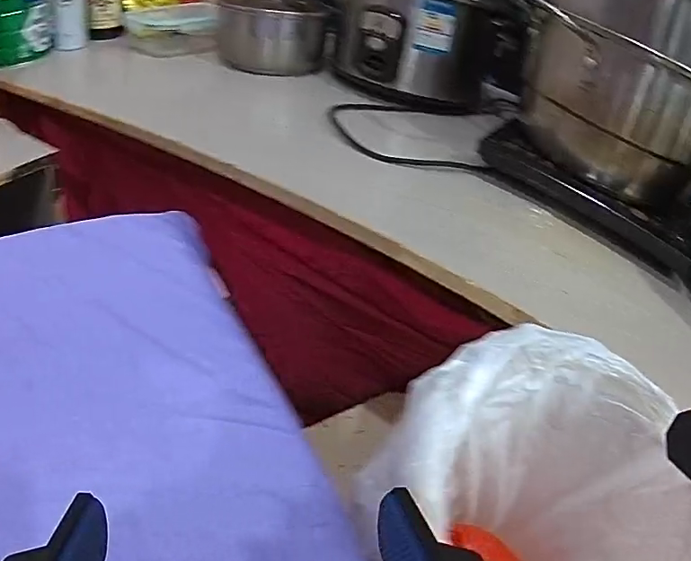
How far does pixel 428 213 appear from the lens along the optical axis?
0.534 m

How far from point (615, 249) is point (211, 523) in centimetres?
51.7

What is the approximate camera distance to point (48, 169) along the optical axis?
0.652 meters

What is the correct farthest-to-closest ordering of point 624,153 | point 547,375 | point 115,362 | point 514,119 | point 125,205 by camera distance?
1. point 125,205
2. point 514,119
3. point 624,153
4. point 547,375
5. point 115,362

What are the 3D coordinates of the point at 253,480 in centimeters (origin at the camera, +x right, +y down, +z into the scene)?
(-5.3, 11.9, 31.0)

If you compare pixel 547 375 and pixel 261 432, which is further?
pixel 547 375

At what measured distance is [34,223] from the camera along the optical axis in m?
0.687

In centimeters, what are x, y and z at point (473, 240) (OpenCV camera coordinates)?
(12.1, -4.0, 51.2)

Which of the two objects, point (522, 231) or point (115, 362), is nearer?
point (115, 362)

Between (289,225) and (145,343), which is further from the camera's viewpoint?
(289,225)

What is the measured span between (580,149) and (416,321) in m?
0.272

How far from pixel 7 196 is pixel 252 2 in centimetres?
45.3

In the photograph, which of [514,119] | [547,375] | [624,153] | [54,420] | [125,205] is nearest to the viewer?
[54,420]

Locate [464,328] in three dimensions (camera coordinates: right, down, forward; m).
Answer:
(0.111, 0.042, 0.504)

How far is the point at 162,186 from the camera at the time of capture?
27.55 inches

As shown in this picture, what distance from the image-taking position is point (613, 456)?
412mm

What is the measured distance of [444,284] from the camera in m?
0.471

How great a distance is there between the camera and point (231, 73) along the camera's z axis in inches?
31.32

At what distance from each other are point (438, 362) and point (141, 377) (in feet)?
1.115

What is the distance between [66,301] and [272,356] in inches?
16.48

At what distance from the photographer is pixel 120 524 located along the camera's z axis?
0.865 ft

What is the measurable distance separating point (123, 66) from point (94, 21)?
0.666ft

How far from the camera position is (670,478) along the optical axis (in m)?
0.365
